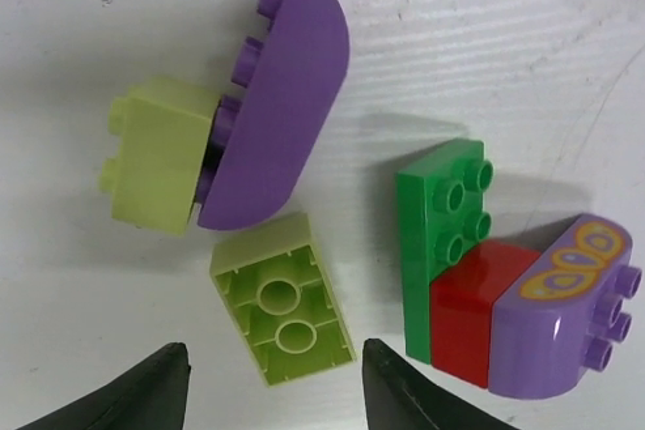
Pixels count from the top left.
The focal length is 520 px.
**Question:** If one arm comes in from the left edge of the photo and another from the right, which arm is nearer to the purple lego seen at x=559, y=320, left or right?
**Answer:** right

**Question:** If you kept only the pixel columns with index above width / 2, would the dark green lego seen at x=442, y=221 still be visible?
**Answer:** yes

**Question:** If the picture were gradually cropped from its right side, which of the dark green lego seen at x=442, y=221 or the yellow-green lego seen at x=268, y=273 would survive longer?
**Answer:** the yellow-green lego

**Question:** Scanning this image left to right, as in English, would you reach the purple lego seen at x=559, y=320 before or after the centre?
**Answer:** after

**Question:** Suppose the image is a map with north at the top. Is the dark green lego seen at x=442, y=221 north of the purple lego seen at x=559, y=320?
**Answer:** yes

